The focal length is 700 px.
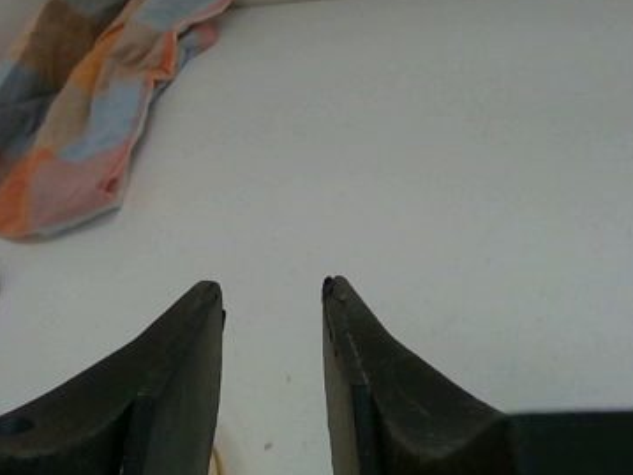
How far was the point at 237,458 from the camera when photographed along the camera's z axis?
1.437 feet

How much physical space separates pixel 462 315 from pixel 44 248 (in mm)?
411

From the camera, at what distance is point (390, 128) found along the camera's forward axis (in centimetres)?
57.6

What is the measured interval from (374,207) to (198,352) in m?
0.42

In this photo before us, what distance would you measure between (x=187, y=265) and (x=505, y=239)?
24.8cm

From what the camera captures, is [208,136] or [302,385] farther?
[208,136]

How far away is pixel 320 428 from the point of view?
0.43 meters

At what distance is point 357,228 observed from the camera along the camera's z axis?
0.52m

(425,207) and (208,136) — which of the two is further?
(208,136)

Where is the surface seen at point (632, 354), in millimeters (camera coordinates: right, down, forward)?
(173, 63, 387)

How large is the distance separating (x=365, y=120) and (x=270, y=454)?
0.956 ft

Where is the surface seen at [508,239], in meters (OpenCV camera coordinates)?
(0.127, 0.001, 0.464)

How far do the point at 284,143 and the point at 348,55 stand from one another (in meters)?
0.13

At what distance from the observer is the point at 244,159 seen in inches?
24.49

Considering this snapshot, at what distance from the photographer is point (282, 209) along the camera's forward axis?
1.830 ft

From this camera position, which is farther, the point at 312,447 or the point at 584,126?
the point at 584,126

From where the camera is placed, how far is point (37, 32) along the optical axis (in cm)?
81.6

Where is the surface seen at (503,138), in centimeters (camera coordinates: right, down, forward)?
(14.0, -7.5, 52.5)

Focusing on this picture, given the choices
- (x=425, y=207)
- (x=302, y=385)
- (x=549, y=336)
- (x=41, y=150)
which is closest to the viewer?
(x=549, y=336)

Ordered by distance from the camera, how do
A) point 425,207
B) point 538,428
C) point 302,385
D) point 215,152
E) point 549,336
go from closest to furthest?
point 538,428 → point 549,336 → point 302,385 → point 425,207 → point 215,152

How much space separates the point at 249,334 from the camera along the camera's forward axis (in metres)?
0.49

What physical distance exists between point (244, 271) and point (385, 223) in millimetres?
113

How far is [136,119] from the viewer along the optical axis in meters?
0.71
